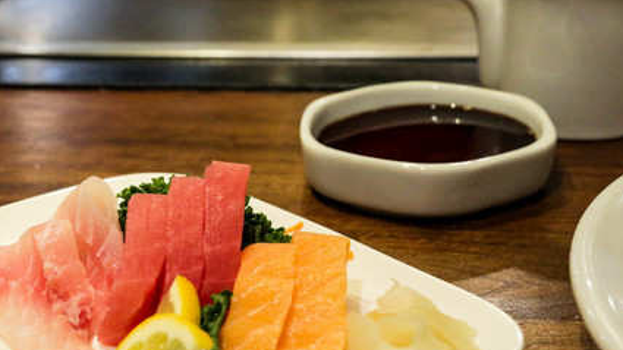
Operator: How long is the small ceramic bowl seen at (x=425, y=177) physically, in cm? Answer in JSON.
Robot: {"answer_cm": 9.5}
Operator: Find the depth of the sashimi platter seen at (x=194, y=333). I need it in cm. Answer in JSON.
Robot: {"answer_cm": 43.0}
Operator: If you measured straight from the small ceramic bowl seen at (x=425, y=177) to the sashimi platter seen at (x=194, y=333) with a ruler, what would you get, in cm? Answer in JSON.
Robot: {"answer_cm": 14.2}
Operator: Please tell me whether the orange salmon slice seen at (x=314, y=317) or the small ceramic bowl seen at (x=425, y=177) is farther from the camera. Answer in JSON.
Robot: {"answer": "small ceramic bowl"}
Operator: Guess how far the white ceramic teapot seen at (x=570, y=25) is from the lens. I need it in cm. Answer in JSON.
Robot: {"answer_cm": 60.4}
